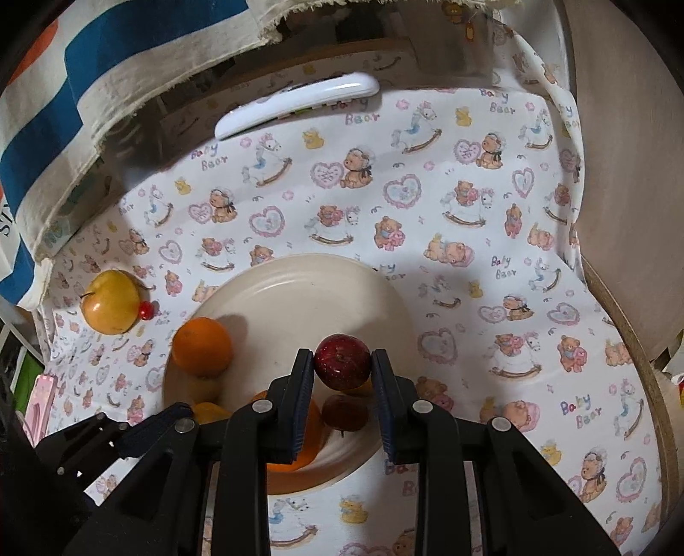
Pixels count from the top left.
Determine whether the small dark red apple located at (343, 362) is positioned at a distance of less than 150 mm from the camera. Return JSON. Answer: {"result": true}
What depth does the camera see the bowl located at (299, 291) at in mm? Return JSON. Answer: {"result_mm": 227}
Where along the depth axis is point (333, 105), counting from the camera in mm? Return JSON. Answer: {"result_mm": 170}
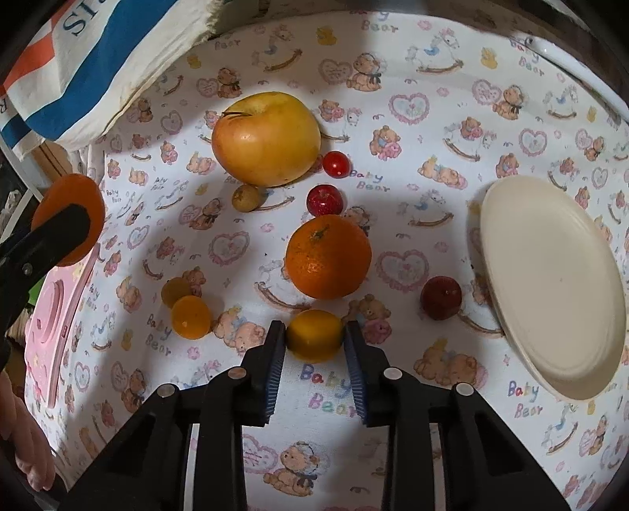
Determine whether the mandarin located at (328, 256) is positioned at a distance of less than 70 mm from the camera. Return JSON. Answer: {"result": false}
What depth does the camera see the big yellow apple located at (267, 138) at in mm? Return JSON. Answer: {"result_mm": 153}
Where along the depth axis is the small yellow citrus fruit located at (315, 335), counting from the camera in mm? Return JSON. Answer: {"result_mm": 115}
